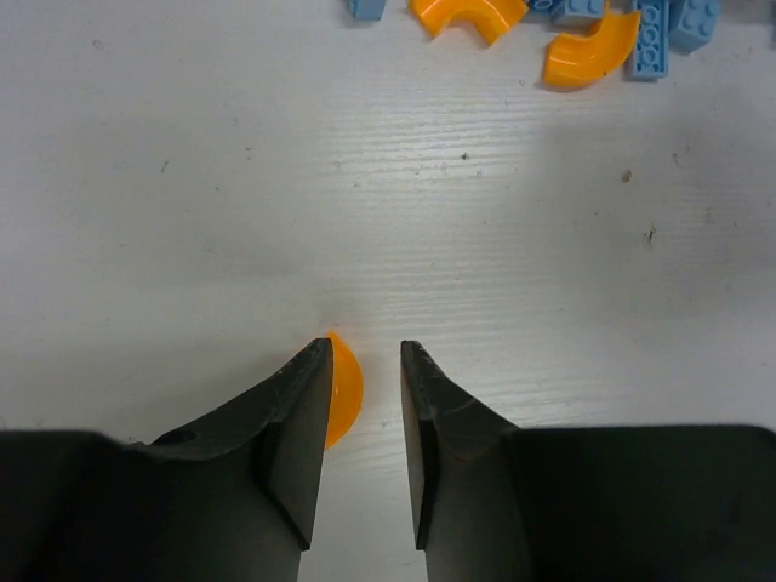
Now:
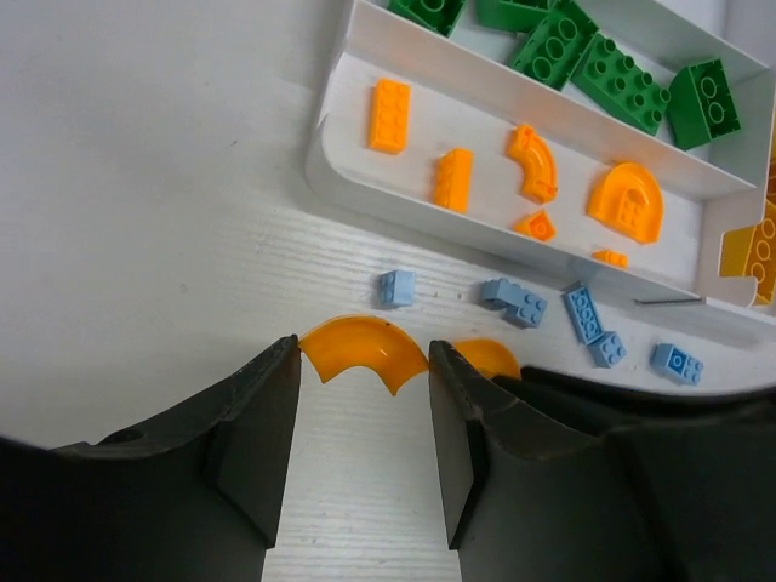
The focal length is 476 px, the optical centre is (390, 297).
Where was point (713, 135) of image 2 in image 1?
out of view
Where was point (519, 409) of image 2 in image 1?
on the gripper
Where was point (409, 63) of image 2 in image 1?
out of view
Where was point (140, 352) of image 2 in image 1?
[72, 129]
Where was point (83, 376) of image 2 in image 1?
[16, 167]
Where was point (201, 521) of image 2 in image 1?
on the gripper
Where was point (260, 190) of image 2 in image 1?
out of view
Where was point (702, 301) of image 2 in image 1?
out of view
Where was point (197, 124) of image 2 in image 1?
out of view
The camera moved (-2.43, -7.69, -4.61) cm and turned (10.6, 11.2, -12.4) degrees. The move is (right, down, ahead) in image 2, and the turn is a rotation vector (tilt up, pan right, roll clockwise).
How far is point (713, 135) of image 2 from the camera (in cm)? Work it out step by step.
Match in image 1: out of view, so can't triangulate
Depth by eye: about 28.8 cm
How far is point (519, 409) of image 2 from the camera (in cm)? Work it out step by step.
Match in image 1: it moves with the camera, so can't triangulate
Depth by eye: about 9.0 cm
